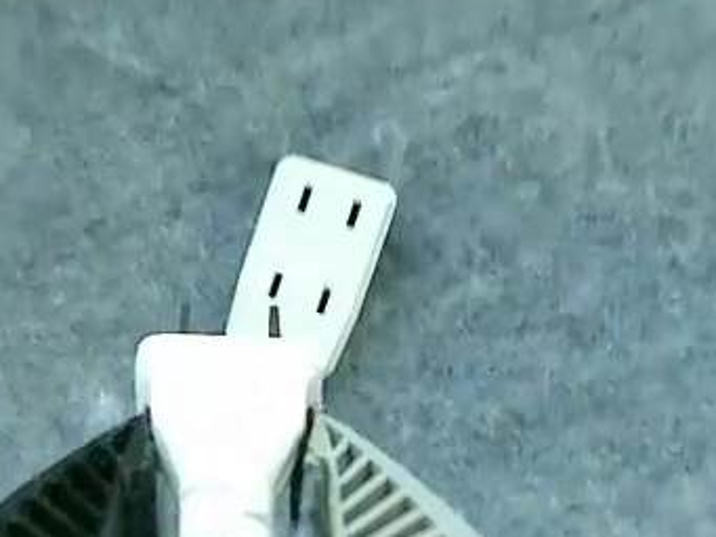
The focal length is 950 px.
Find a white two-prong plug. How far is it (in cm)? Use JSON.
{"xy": [223, 512], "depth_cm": 12.0}
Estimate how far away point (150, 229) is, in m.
0.244
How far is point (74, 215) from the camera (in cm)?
24.6
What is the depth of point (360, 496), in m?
0.113
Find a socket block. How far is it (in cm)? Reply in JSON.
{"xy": [322, 229], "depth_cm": 22.2}
